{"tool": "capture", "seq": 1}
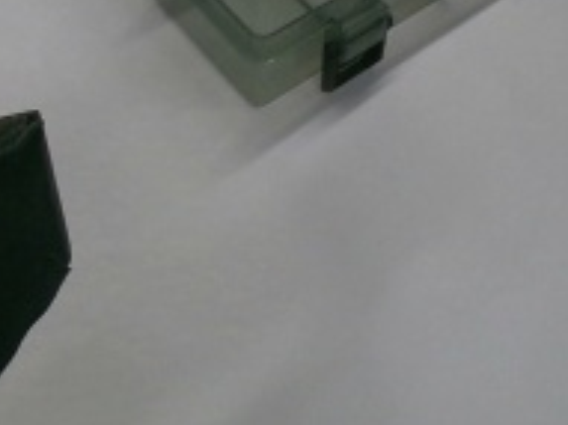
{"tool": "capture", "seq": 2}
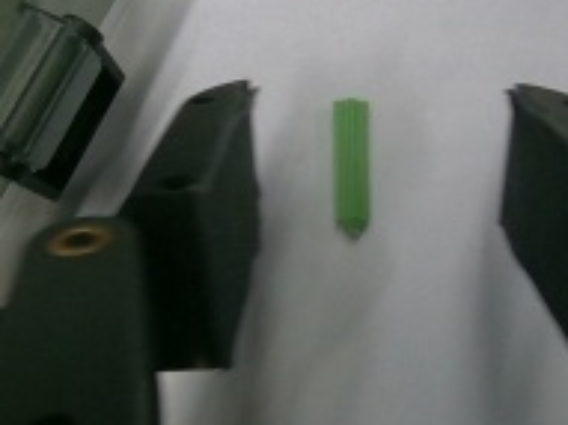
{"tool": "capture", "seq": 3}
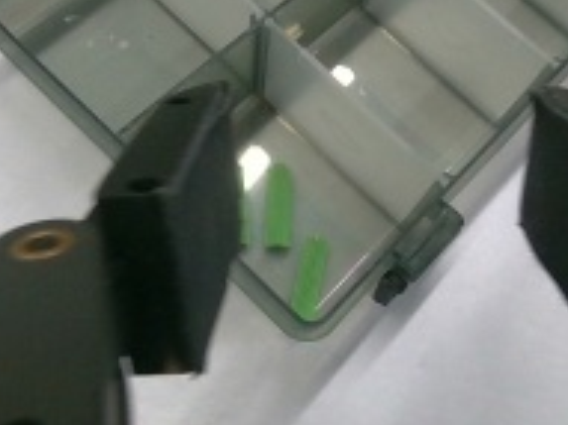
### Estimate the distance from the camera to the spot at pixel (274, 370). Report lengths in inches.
7.0

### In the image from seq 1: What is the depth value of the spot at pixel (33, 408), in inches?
7.2

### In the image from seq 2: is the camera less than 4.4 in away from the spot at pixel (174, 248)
yep

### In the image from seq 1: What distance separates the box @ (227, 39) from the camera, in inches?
8.5

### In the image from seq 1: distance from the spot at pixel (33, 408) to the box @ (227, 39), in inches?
4.9

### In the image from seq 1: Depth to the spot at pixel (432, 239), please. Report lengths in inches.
8.4

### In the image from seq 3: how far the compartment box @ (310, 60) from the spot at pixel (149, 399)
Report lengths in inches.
3.8

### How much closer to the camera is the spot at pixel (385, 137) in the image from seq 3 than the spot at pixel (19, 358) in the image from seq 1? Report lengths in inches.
1.2

